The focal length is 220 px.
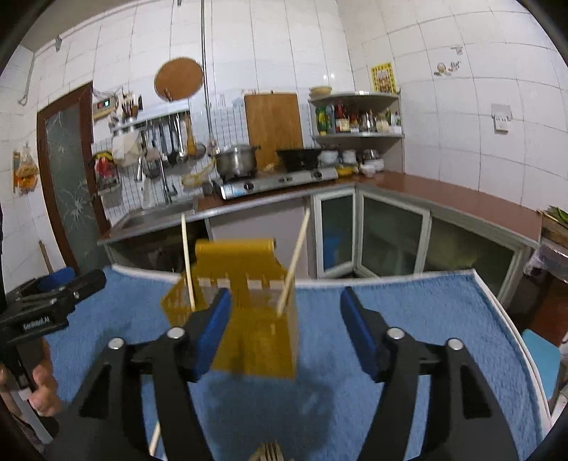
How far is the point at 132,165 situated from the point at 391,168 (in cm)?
201.0

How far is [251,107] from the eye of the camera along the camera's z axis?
141.6 centimetres

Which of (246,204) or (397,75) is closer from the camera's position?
(246,204)

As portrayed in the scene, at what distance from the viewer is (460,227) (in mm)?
716

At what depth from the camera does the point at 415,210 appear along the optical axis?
0.907 meters

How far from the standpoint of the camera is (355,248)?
57.04 inches

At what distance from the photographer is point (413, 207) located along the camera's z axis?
0.913 m

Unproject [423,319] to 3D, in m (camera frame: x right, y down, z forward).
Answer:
(0.235, 0.146, 0.295)

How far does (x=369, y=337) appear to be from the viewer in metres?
0.075

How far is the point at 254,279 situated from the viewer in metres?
0.271

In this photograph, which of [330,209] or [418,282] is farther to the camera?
[330,209]

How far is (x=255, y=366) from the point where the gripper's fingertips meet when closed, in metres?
0.173

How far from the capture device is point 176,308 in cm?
21.1

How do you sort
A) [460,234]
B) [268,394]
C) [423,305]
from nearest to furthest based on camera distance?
1. [268,394]
2. [423,305]
3. [460,234]

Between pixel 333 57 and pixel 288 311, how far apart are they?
2171mm

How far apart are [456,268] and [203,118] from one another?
177.5 cm

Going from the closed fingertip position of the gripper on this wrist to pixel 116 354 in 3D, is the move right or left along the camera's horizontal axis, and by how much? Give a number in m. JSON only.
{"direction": "left", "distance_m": 0.062}

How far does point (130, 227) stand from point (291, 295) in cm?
107.7

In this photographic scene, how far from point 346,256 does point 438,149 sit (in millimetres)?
1021

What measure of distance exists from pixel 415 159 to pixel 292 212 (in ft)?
3.410

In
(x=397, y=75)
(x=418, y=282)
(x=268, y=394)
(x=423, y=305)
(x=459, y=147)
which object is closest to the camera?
(x=268, y=394)

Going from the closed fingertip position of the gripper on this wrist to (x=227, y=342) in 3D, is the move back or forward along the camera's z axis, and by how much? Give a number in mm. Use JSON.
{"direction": "forward", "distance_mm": 93}

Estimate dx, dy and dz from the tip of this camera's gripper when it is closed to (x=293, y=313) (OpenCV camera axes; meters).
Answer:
(0.009, 0.057, 0.114)

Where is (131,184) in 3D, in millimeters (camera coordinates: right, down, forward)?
(-1103, -350, 1275)

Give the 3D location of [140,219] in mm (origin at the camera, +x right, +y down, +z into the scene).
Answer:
(-830, -80, 1067)

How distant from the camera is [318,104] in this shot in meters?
1.559

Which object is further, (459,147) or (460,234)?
(459,147)
